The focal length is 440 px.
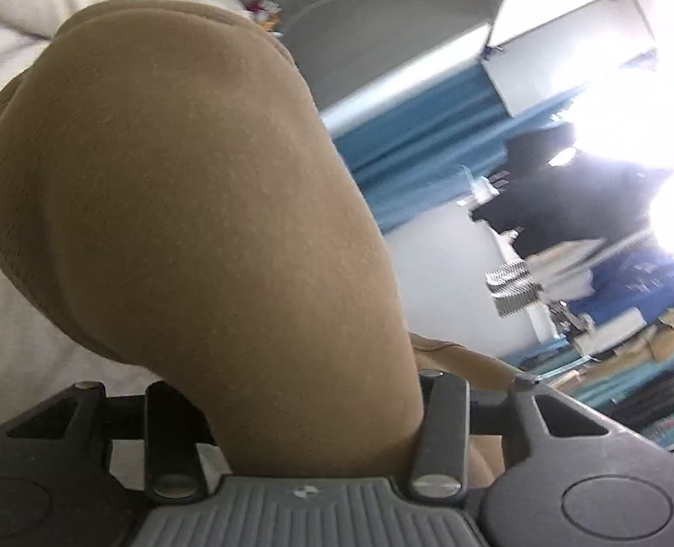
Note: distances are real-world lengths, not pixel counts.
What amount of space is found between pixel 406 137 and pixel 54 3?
2.123 m

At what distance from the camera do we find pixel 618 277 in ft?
5.271

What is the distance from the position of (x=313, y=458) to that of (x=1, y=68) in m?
0.469

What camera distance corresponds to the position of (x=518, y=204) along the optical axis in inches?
60.37

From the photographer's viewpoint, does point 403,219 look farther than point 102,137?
Yes

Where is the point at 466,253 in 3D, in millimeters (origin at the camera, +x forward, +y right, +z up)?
(2426, 735, 108)

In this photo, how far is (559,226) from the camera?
1478mm

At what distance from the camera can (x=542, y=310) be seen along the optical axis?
2.414 metres

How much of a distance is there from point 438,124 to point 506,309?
1.040m

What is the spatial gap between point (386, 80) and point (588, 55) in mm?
1268

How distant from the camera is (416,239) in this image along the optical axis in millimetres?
2469

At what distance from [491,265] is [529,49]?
121.9cm

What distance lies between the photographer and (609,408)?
5.794 ft

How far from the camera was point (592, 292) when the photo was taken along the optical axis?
5.578 ft

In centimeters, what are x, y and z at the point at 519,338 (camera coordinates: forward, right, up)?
(250.5, 110.9, -39.7)

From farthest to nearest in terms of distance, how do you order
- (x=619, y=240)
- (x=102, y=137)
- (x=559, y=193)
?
(x=619, y=240) > (x=559, y=193) > (x=102, y=137)

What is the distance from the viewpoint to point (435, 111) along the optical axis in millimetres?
2216

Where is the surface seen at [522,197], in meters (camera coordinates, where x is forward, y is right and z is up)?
(1.526, 0.695, 0.275)

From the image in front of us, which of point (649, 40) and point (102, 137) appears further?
point (649, 40)

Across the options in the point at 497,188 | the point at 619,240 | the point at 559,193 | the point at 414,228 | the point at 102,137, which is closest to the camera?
the point at 102,137

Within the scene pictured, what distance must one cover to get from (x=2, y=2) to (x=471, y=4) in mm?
1556

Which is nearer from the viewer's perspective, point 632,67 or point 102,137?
point 102,137

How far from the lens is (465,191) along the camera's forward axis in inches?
73.51
